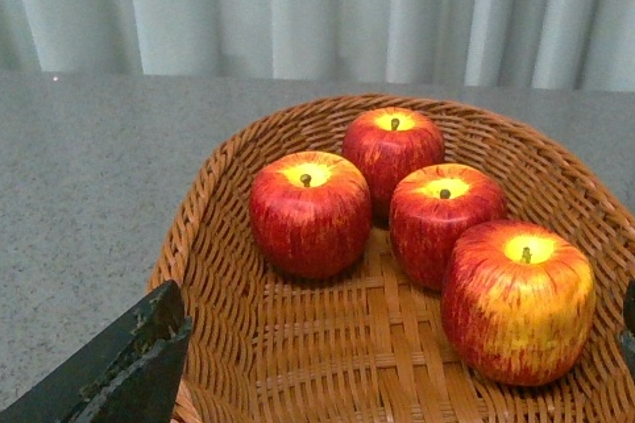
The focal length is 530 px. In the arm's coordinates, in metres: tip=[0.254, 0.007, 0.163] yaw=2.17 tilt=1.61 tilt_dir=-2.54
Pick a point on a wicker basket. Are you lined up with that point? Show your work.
Wicker basket: pixel (210, 236)
Where the gripper would land if it went straight down: below the picture
Offset right in the picture ≈ -0.078 m
Offset up in the picture ≈ 0.150 m
Picture right, in the arm's axes = (cos(yaw), sin(yaw)) = (cos(2.17), sin(2.17)) = (-0.564, 0.826)
Picture up, in the arm's axes = (-sin(yaw), cos(yaw)) = (-0.826, -0.564)
Move = offset right · picture right + offset up · picture up = -0.078 · (-0.564, 0.826) + 0.150 · (-0.826, -0.564) = (-0.080, -0.149) m
Goal = tip + move = (0.254, 0.007) + (-0.080, -0.149) = (0.174, -0.142) m
Distance to move = √((-0.080)² + (-0.149)²) = 0.169 m
Lined up (within 0.02 m)? 0.169 ≥ 0.02, so no
